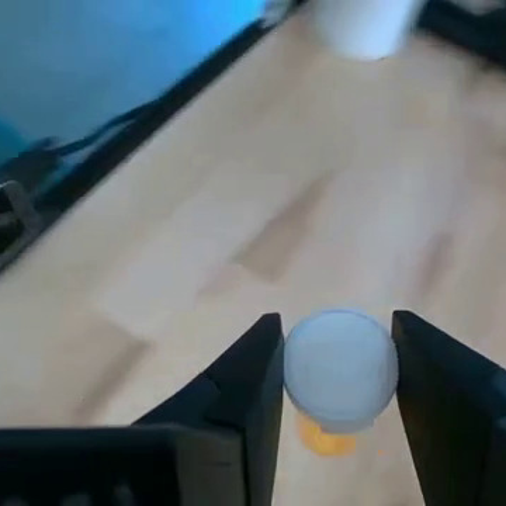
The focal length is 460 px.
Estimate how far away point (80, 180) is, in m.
0.289
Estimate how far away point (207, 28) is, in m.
0.405
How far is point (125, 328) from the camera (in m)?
0.247
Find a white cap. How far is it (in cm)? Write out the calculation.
Location: (339, 345)
Edge pixels: (340, 309), (340, 433)
Apparent size = 433 - 309 = 124 px
True size ~ 2.6 cm
Depth = focal length * true size / apparent size = 460 * 2.6 / 124 = 9.6 cm
